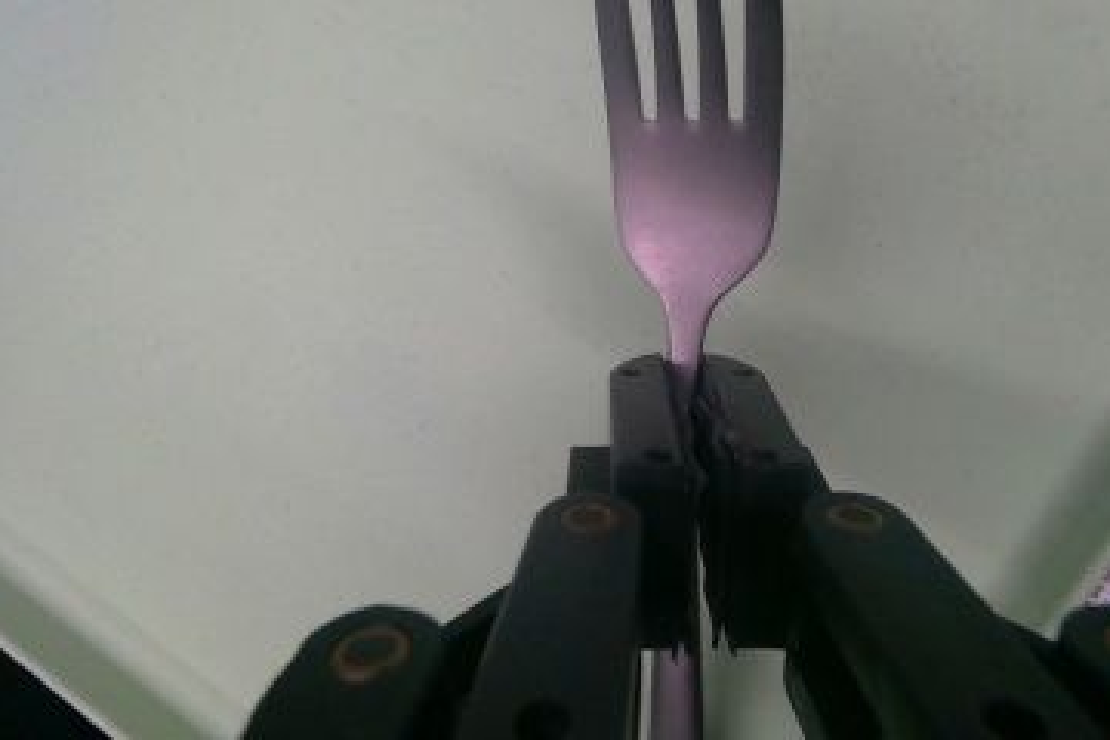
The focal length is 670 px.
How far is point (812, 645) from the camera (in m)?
0.07
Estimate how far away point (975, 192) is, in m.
0.13
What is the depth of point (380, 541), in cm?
16.0
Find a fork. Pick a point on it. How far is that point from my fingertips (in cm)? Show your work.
Where the fingertips would meet: pixel (674, 408), depth: about 11.2 cm
Fork: pixel (698, 168), depth: about 9.6 cm
Ahead = object depth - fingertip depth = 9.6 - 11.2 = -1.6 cm
Right of the fingertips: about 0.2 cm
Down from the fingertips: about -3.5 cm
Distance = sqrt(ahead^2 + right^2 + down^2) = sqrt((-1.6)^2 + 0.2^2 + (-3.5)^2) = 3.9 cm
